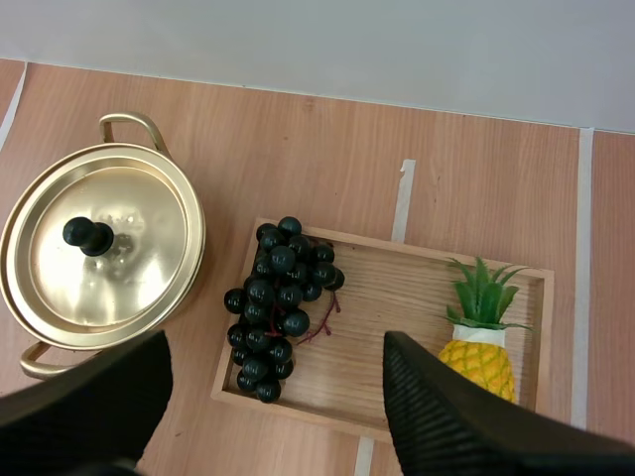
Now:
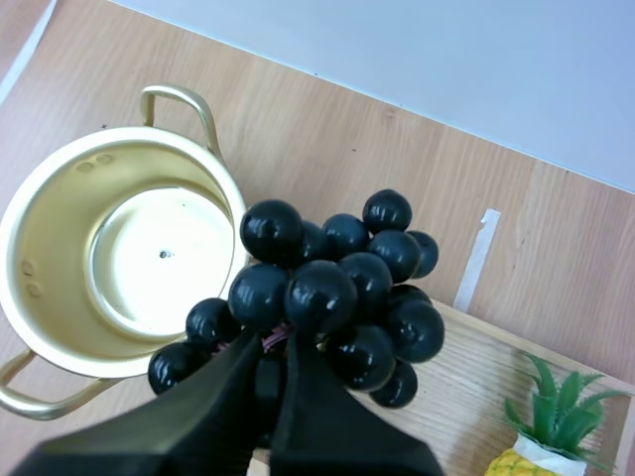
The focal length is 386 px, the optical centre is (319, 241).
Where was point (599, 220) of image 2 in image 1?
[498, 148]
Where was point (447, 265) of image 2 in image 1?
[380, 211]
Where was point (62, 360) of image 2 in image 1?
[72, 339]
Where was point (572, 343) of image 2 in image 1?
[496, 251]
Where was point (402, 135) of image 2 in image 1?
[322, 117]
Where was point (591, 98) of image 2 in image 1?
[463, 52]
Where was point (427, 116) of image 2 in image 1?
[340, 98]
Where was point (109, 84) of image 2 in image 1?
[79, 131]
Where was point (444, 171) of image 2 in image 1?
[363, 137]
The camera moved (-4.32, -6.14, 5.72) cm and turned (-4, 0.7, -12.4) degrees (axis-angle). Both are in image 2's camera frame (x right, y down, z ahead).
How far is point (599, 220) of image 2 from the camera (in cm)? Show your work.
Same point in image 1: (498, 148)
Lens distortion: small
With the camera's turn undone = (498, 148) rotated by (4, -0.7, 12.4) degrees = (514, 161)
Disparity in x = 514 − 599 = -85 px
Pixels from centre = 514 − 319 = 195 px
Depth = (focal length × move right − pixels from centre × move ahead) ÷ disparity = (386 × (-4.32) − 195 × 5.72) ÷ (-85) = (-1667.52 − 1115.4) ÷ (-85) = -2782.92 ÷ (-85) = 32.7 cm
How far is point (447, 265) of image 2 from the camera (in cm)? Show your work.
Same point in image 1: (380, 211)
Lens distortion: small
With the camera's turn undone = (380, 211) rotated by (4, -0.7, 12.4) degrees = (384, 197)
Disparity in y = 197 − 265 = -68 px
Pixels from centre = 197 − 241 = -44 px
Depth = (focal length × move down − pixels from centre × move ahead) ÷ disparity = (386 × (-6.14) − (-44) × 5.72) ÷ (-68) = (-2370.04 − (-251.68)) ÷ (-68) = -2118.36 ÷ (-68) = 31.2 cm
